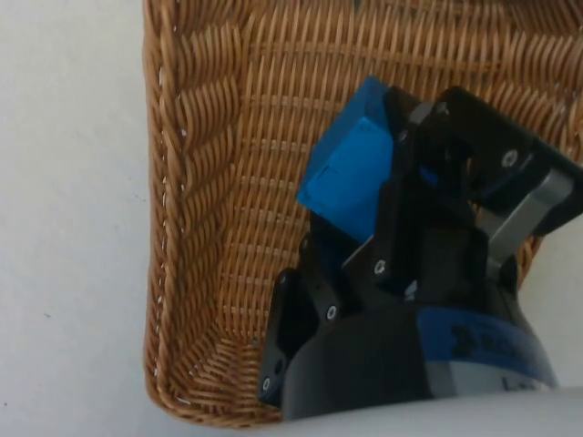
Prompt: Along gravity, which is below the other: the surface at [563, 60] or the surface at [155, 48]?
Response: surface at [563, 60]

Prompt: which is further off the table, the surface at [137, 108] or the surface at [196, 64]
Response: surface at [196, 64]

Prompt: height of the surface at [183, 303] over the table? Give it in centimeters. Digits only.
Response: 4.8

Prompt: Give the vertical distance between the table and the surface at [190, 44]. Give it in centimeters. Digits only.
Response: 4.8

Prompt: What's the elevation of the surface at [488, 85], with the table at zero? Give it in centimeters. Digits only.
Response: 1.7

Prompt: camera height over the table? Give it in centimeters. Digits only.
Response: 28.7

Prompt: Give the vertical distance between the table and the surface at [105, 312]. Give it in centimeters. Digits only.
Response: 0.0

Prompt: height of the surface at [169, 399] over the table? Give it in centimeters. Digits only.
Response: 6.3

